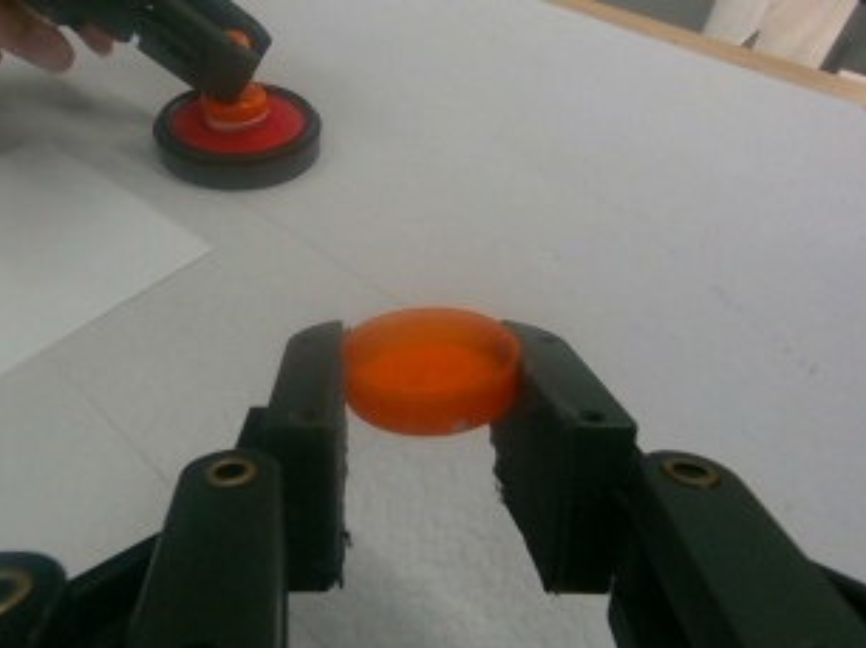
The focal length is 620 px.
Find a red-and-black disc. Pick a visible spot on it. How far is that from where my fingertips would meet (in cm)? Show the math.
Where the fingertips would meet: pixel (415, 374), depth ≈ 11.2 cm
Red-and-black disc: pixel (253, 159), depth ≈ 23.7 cm
Ahead = object depth − fingertip depth = 23.7 − 11.2 = 12.5 cm
Right of the fingertips ≈ -5.3 cm
Down from the fingertips ≈ -7.5 cm
Total distance = √(ahead² + right² + down²) = √(12.5² + (-5.3)² + (-7.5)²) = 15.5 cm
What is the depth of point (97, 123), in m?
0.273
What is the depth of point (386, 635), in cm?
13.2
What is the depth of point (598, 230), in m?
0.236
